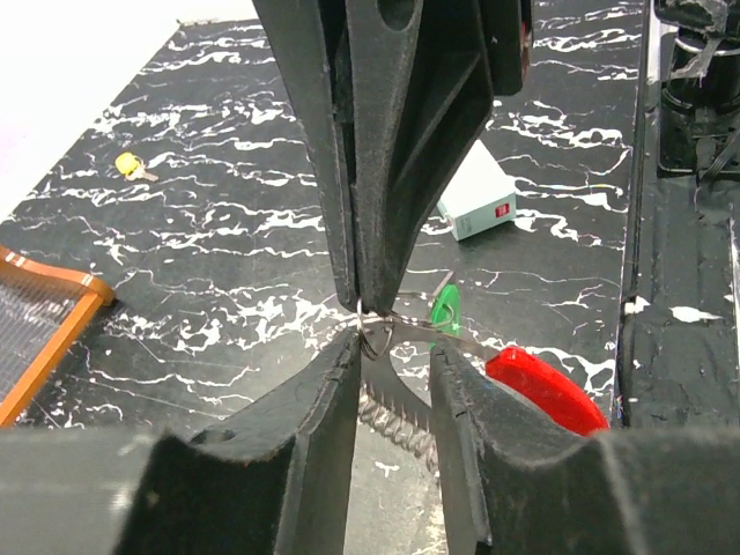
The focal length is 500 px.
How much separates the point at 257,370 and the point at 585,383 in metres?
0.243

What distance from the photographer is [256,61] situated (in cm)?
70.3

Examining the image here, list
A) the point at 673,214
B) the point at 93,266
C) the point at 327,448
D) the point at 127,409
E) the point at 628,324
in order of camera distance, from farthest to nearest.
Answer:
the point at 93,266
the point at 127,409
the point at 673,214
the point at 628,324
the point at 327,448

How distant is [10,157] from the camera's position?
65.4cm

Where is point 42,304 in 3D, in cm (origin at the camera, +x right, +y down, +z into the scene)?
(-32.5, 2.7, 51.4)

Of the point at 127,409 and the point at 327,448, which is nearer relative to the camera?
the point at 327,448

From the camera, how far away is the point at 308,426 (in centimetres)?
7.9

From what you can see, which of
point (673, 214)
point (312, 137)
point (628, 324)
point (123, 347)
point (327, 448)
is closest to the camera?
point (327, 448)

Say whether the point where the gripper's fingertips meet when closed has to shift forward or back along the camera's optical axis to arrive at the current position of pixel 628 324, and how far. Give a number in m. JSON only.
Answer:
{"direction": "forward", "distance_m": 0.186}

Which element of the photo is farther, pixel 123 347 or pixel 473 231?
pixel 123 347

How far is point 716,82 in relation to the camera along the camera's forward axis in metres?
0.392

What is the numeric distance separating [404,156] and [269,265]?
0.344m

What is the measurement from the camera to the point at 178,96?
0.706 metres

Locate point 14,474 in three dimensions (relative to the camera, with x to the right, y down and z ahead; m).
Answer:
(-0.022, 0.012, 0.033)

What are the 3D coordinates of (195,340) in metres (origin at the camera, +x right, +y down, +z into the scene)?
(-0.147, 0.054, 0.434)

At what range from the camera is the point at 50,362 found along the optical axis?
0.437 m

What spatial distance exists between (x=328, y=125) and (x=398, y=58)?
0.024 meters

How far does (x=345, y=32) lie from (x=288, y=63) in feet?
0.050

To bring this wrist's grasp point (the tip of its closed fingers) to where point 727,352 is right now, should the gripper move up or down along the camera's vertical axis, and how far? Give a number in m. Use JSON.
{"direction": "down", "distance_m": 0.029}

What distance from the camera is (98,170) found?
0.647m

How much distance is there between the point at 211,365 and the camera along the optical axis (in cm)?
41.3

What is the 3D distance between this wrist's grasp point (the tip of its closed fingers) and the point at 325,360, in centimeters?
3.7

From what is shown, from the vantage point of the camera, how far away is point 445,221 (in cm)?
43.2

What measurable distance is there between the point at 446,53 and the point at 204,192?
0.462 m

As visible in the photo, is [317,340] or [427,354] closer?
[427,354]

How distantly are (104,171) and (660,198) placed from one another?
621 millimetres

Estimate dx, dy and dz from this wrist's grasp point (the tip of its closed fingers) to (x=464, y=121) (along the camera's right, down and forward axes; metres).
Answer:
(0.022, -0.067, 0.005)
